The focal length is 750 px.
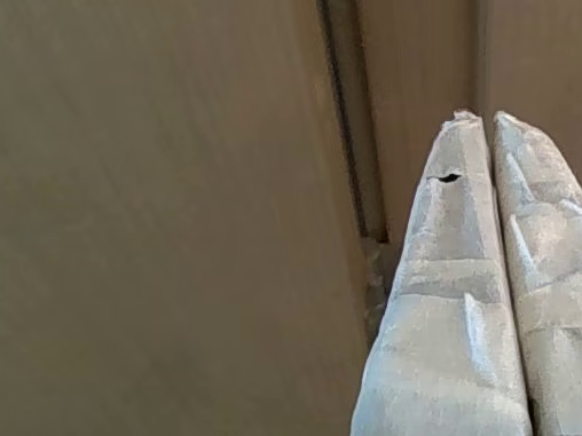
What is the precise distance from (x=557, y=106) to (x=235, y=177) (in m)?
0.165

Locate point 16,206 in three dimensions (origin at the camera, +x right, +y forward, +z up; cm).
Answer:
(-12.2, 36.9, 0.6)

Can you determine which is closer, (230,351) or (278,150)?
(278,150)

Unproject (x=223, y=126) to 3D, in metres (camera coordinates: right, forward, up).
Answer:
(-0.026, 0.315, 0.038)

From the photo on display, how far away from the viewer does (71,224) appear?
376mm

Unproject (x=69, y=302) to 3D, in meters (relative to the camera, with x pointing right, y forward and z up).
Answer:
(-0.116, 0.434, -0.045)

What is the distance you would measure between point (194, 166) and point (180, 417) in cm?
26.9

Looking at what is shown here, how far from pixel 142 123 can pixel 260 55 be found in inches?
2.46

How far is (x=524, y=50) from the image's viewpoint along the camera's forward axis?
337mm

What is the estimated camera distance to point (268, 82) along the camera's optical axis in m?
0.295

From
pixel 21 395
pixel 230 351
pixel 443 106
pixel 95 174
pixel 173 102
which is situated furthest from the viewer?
pixel 21 395

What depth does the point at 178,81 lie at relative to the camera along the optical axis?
29.9cm

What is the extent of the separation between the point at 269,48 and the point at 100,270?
17.8cm

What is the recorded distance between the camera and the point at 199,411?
542 millimetres

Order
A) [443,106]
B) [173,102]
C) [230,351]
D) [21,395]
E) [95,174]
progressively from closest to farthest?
[173,102] → [95,174] → [443,106] → [230,351] → [21,395]

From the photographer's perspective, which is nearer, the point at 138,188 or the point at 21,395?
the point at 138,188

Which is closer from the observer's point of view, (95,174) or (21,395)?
(95,174)

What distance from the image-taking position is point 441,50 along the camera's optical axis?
0.360m

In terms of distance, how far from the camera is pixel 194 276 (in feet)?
1.333

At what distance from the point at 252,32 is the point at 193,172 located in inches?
3.33

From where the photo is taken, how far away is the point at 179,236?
37.9 centimetres

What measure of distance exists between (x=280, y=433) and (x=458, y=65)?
1.058 feet

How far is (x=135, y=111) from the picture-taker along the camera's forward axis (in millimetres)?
314
